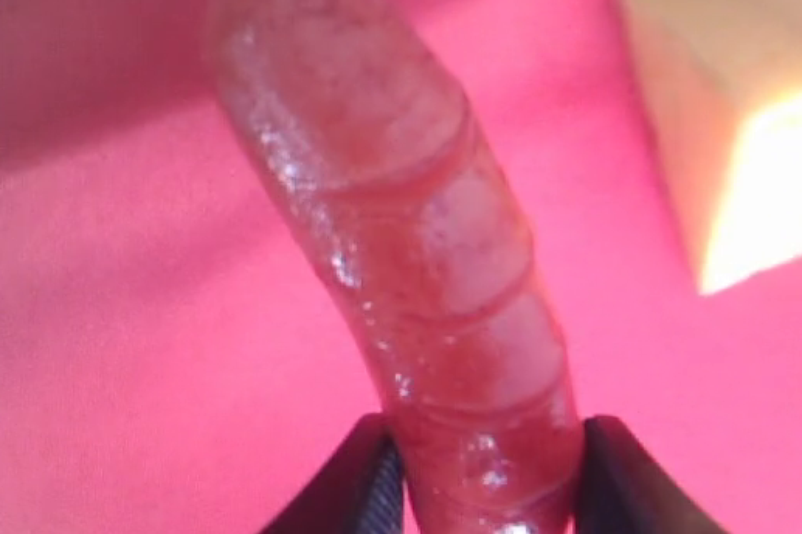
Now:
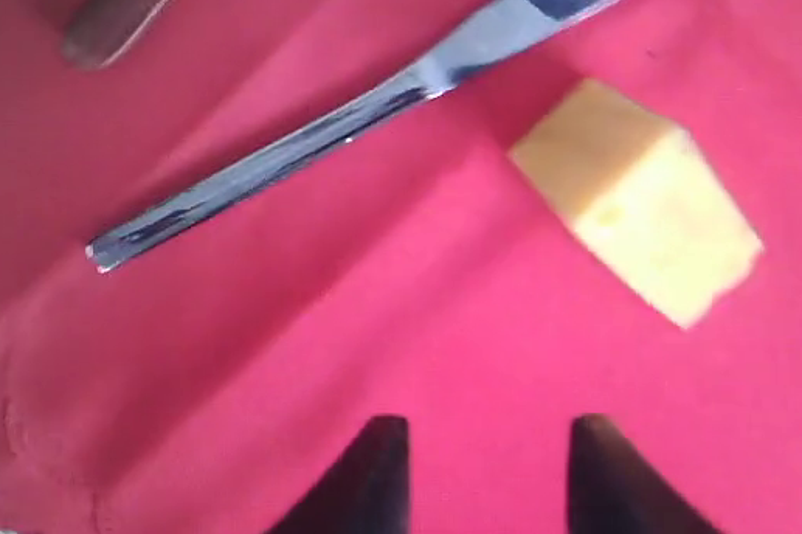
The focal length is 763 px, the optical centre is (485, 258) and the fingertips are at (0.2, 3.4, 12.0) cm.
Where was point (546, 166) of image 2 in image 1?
[697, 23]
